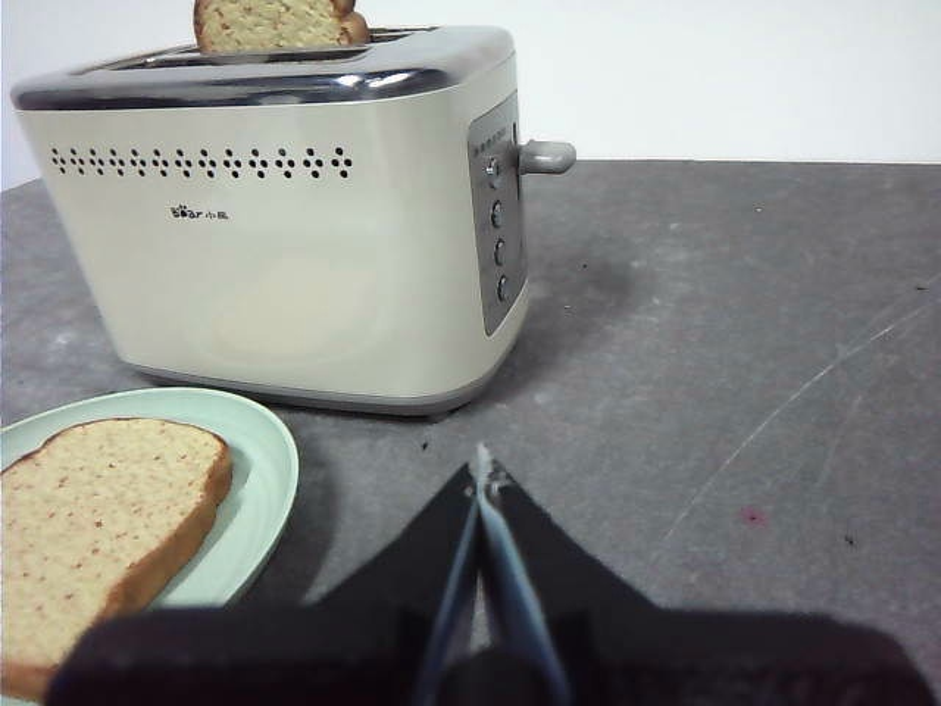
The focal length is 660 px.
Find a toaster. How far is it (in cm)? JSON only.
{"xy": [291, 221], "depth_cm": 30.0}
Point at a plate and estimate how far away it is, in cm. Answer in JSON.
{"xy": [253, 514], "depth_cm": 30.5}
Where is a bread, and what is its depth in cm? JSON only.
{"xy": [230, 25], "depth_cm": 37.2}
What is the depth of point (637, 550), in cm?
27.5
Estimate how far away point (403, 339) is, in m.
0.323
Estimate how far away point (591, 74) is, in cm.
70.1
